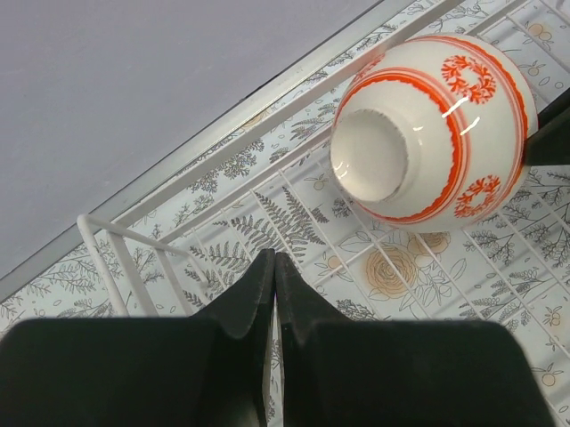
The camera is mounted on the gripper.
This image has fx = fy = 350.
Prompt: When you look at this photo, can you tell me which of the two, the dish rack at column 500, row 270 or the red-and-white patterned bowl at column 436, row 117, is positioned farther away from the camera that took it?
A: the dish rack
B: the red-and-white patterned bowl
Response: A

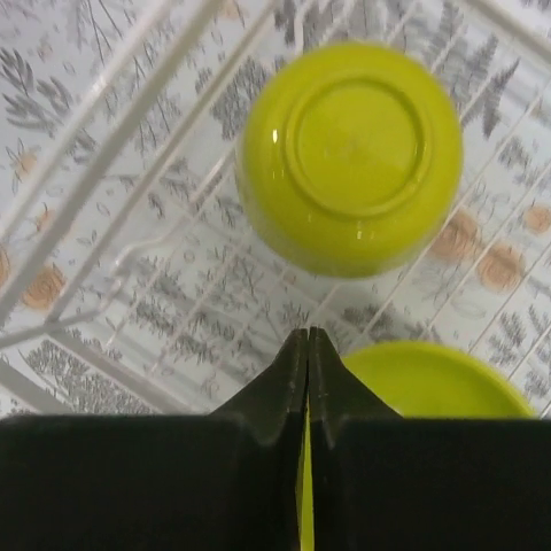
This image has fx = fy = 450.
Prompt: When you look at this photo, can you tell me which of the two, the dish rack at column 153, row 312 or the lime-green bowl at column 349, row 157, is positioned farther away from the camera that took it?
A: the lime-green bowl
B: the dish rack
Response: B

